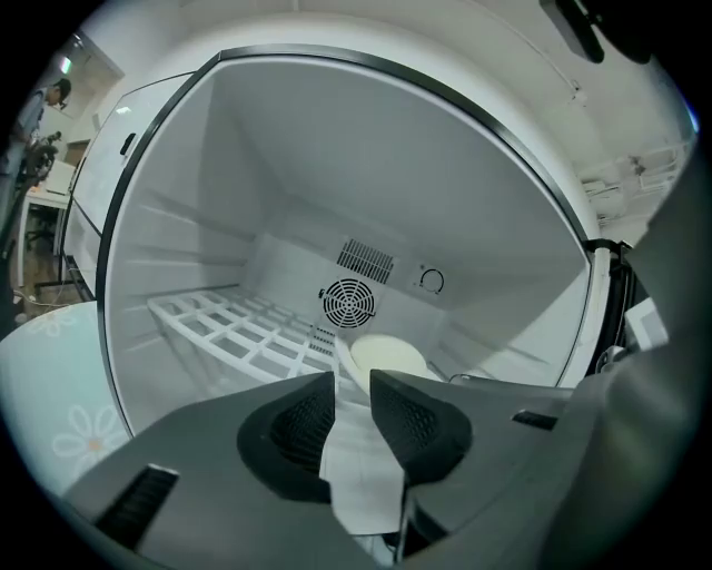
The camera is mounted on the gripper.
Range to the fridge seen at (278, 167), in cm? 17.1 centimetres
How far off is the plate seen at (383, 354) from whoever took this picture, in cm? 15.0 centimetres
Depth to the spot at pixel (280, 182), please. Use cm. 21.3 centimetres
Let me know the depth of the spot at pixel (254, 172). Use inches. 6.0 inches
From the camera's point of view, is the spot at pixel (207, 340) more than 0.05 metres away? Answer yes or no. yes
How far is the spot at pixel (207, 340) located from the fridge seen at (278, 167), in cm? 20.1 centimetres
